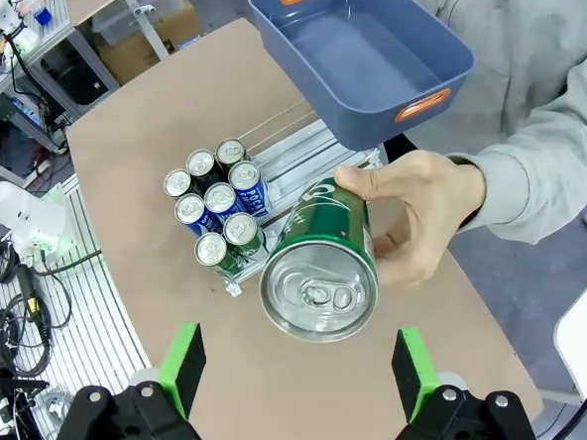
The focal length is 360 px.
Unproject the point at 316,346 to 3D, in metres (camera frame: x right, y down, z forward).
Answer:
(0.041, 0.221, 0.596)

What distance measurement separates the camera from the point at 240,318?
628mm

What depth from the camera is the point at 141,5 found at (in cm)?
150.1

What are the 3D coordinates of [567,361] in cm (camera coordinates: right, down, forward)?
(55.3, 27.7, 52.2)

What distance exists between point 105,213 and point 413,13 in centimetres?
72.4

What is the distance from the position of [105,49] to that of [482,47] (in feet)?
6.27

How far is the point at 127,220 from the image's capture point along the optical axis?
28.45 inches

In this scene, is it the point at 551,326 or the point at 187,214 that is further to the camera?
the point at 551,326

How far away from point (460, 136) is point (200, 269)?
0.55 meters

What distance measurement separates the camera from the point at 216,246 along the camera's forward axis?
0.53 meters

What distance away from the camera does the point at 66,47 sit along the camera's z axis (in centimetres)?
167.6

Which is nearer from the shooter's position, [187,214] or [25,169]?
[187,214]

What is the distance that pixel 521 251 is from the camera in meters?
1.48

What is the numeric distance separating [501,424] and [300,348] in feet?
1.82

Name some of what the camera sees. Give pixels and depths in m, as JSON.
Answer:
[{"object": "green can", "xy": [323, 261], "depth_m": 0.195}]

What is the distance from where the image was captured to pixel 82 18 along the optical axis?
1212 mm

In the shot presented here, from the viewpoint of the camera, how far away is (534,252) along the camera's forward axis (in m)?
1.46

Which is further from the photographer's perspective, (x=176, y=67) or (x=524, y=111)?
(x=176, y=67)
